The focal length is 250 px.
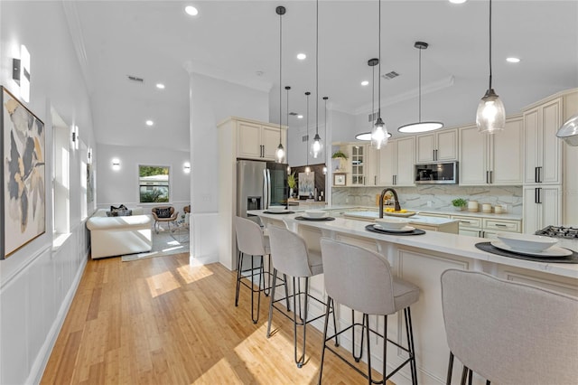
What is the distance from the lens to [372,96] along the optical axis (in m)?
5.68

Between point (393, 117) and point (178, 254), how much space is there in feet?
18.1

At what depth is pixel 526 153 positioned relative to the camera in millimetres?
3350

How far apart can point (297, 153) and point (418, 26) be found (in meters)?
5.43

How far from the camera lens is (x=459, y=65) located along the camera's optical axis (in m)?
3.97

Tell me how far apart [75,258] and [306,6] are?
4.45 meters

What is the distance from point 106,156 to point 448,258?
9.85 meters

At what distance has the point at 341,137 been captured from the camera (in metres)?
6.51

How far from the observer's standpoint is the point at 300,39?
11.5ft

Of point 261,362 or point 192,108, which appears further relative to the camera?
point 192,108

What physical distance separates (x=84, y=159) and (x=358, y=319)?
5.33m

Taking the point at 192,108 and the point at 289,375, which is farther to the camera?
the point at 192,108

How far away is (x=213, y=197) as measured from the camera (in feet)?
15.0

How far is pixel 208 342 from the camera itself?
2234 mm

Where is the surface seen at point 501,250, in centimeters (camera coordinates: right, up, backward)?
(101, -28, -121)

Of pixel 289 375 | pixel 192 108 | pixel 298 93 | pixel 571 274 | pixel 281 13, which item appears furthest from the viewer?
pixel 298 93

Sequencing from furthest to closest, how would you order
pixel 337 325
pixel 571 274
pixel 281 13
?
pixel 281 13 > pixel 337 325 > pixel 571 274

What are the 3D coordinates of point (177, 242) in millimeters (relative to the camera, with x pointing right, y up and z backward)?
(-2755, -1238, -6258)

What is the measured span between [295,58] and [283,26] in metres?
0.82

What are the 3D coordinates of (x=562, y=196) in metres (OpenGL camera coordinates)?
(3.10, -0.05, -2.88)

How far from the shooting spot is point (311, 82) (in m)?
4.98

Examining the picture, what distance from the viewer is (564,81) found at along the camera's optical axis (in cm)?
344

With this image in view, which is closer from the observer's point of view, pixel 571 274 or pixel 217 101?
pixel 571 274
